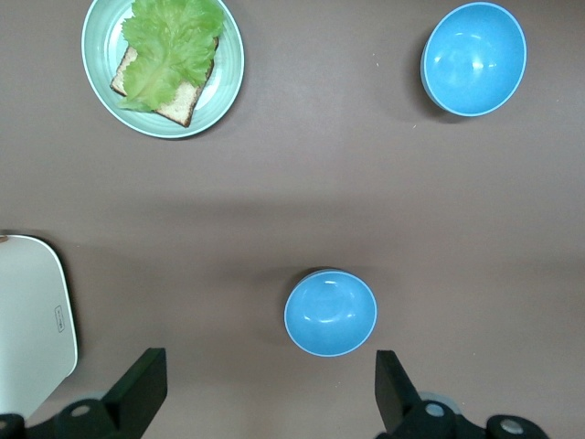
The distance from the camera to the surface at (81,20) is 17.9 in.
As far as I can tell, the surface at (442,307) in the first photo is 22.7 in from the camera.
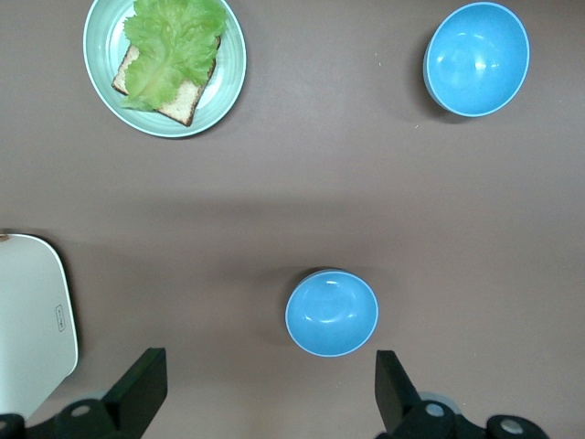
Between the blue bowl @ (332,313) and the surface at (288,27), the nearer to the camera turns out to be the surface at (288,27).
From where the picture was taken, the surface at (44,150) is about 19.1 in away.
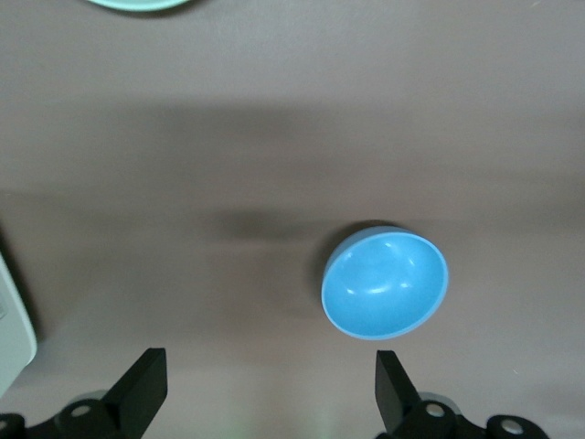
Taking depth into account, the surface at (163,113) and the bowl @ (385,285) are 11.8 in apart.
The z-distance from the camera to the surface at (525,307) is 18.7 in.
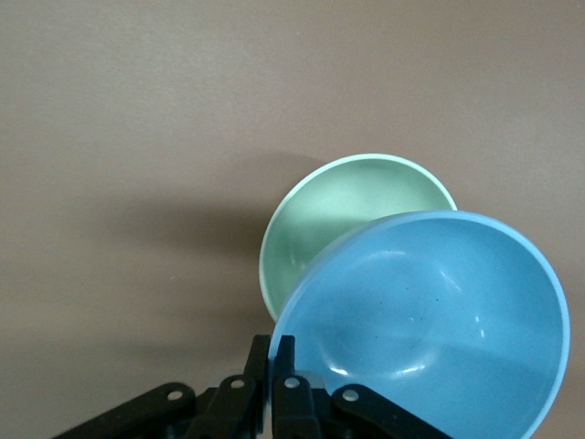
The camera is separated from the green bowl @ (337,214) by 9.8 in.
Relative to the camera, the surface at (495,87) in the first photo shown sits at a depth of 19.0 in.
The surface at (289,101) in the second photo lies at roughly 19.3 in from the camera.
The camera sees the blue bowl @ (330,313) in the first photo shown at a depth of 21.9 in.
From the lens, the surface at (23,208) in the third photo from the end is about 19.7 in away.
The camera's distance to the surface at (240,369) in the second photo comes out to 22.9 in.
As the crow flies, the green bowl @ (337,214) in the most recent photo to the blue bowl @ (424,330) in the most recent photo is 3.9 in.
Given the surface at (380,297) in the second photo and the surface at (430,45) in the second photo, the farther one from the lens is the surface at (380,297) in the second photo.
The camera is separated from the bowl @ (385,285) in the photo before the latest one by 16.4 in.
